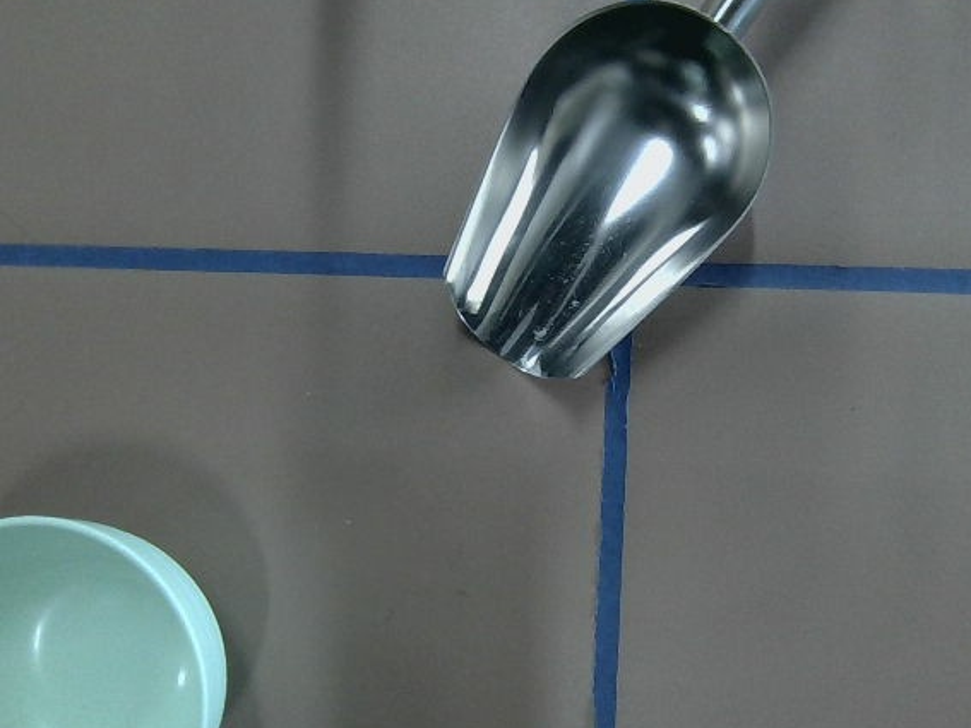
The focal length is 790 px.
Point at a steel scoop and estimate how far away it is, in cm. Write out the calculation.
Pixel: (608, 187)
Endpoints: (512, 113), (739, 221)
Size in the image = √((739 − 512)² + (221 − 113)²) = 251 px
Physical size ≈ 9.6 cm
Distance = focal length × physical size / size in the image = 790 × 9.6 / 251 = 30.2 cm
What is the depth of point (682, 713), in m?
0.327
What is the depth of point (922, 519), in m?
0.320
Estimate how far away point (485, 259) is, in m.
0.321
